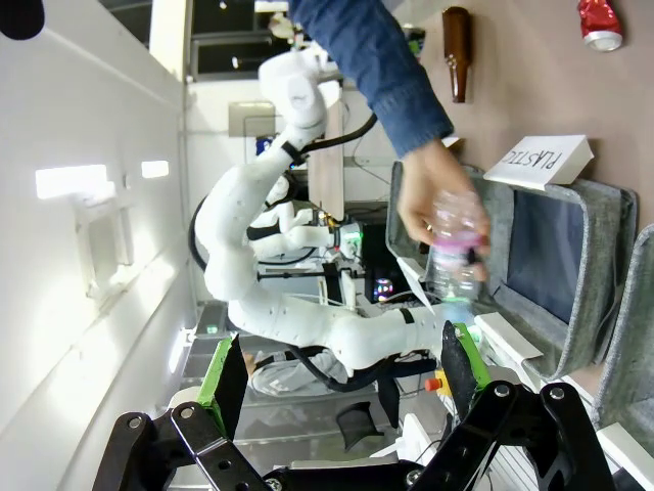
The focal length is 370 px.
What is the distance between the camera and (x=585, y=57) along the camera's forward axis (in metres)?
0.324

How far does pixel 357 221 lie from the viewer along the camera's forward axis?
64.50 inches

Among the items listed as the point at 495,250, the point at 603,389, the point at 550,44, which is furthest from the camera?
the point at 495,250

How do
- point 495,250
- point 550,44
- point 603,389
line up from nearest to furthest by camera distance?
point 603,389
point 550,44
point 495,250

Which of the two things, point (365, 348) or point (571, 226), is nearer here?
point (571, 226)

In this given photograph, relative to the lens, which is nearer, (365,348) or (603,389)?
(603,389)

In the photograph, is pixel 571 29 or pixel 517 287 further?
pixel 517 287

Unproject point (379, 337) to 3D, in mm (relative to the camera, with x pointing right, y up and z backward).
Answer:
(124, -169, -749)

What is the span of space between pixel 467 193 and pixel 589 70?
232 millimetres

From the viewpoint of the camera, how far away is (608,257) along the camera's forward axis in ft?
0.968

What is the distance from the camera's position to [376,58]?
0.405 m

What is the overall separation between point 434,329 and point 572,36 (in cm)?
62.2

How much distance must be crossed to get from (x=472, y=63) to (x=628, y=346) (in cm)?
54.3

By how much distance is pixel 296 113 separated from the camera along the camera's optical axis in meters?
0.700

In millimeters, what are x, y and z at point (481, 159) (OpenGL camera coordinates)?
(290, 172, -610)

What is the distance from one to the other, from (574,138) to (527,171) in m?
0.074

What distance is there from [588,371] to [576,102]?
13.38 inches

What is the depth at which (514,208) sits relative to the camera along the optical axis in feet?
1.655

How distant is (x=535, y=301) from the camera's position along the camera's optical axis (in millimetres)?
480

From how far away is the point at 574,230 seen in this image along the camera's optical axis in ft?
1.309

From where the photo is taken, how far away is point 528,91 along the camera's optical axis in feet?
1.514

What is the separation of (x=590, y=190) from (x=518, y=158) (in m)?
0.109

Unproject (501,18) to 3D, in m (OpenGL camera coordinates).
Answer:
(0.296, 0.385, -0.470)
